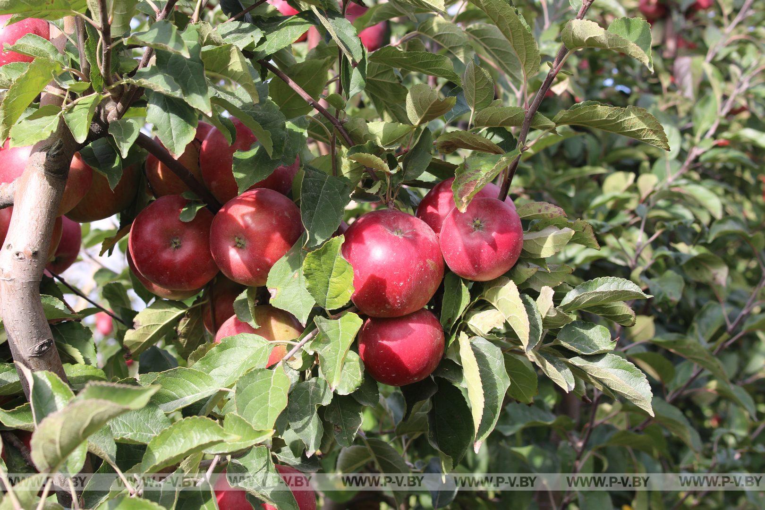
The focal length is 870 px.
the red apple at (x=392, y=263) width (real): 3.1 in.
physical length of the green leaf at (x=82, y=420): 3.0 in.
the twig at (x=178, y=170) width estimate: 0.4 in.
the green leaf at (x=82, y=420) vs the twig at (x=178, y=170) farther: The twig.
